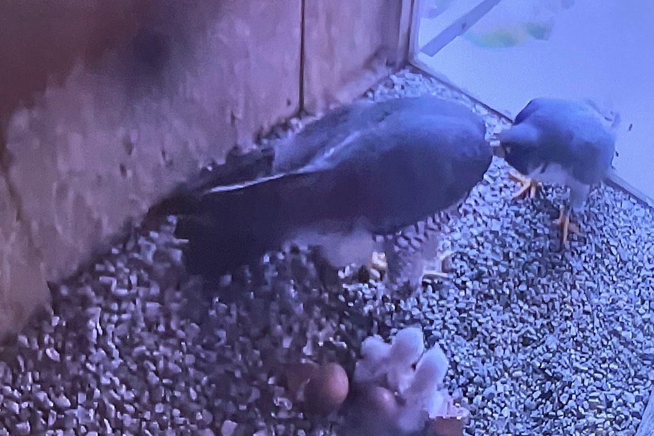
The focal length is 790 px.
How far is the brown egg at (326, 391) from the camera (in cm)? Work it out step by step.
Opposite edges: (326, 363), (326, 414)
Physical span ≈ 6.0 cm
Span in pixels = 414 − 363 = 51 px
Distance from the camera = focal length × physical span / span in pixels = 790 × 6.0 / 51 = 92.9 cm
